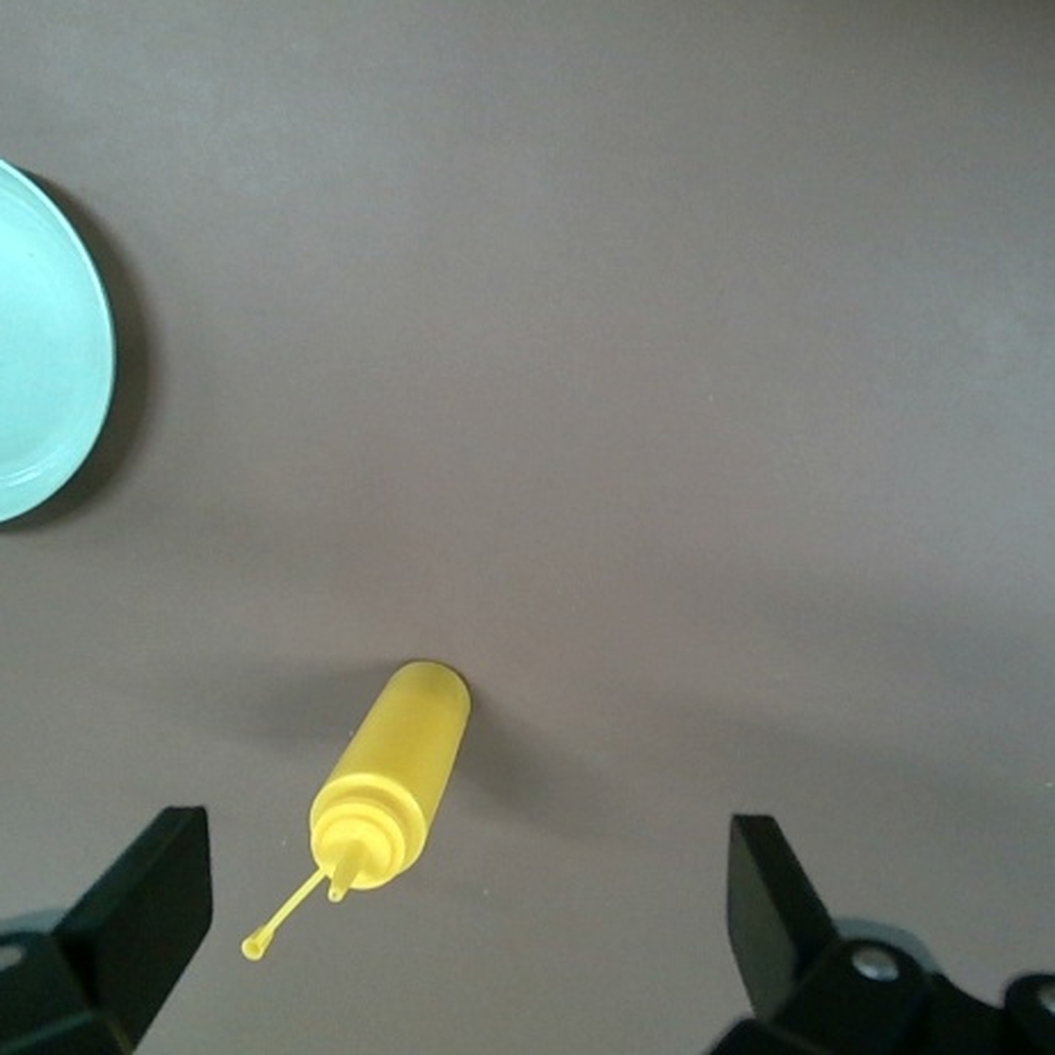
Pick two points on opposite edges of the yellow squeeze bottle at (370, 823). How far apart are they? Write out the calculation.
Actual size ≈ 4.7 cm
Edges: (316, 796), (420, 849)
Apparent size = √((420 - 316)² + (849 - 796)²) = 117 px
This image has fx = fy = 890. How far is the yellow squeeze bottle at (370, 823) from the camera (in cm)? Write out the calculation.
Depth = focal length · actual size / apparent size = 890 · 4.7 / 117 = 35.8 cm
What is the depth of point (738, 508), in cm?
45.4
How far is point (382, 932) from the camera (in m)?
0.52
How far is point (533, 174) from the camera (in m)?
0.43
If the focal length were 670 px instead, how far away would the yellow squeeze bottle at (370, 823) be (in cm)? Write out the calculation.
Depth = focal length · actual size / apparent size = 670 · 4.7 / 117 = 26.9 cm
